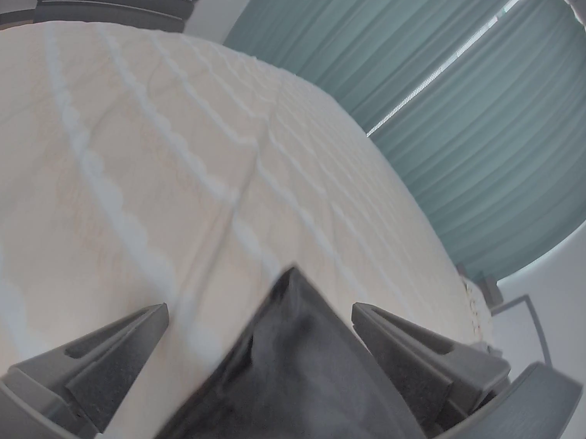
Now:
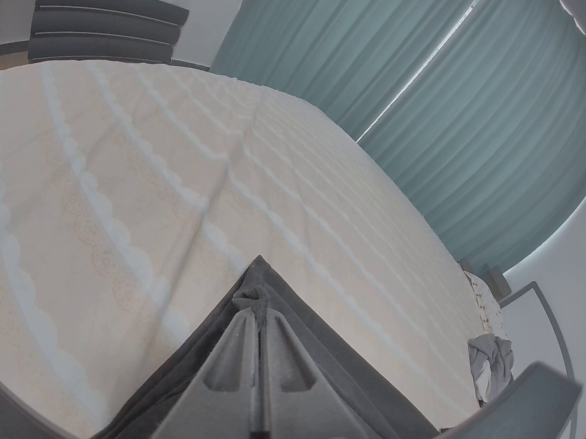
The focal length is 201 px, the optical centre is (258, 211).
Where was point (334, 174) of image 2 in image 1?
[352, 169]
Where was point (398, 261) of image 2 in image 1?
[409, 265]
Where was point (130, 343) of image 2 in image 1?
[153, 372]
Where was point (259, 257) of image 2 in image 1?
[293, 263]
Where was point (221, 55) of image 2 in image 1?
[233, 34]
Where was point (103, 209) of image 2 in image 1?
[112, 199]
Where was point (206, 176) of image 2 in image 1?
[233, 163]
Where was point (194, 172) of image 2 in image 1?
[219, 157]
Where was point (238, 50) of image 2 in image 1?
[252, 31]
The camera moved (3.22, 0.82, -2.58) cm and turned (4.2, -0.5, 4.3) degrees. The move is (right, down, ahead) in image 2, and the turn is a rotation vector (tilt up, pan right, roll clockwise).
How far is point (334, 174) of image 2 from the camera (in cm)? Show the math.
In image 1: (352, 169)
Lens distortion: too large to triangulate
Depth: about 46.4 cm
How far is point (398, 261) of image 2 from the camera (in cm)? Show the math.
In image 1: (409, 265)
Lens distortion: too large to triangulate
Depth: about 36.9 cm
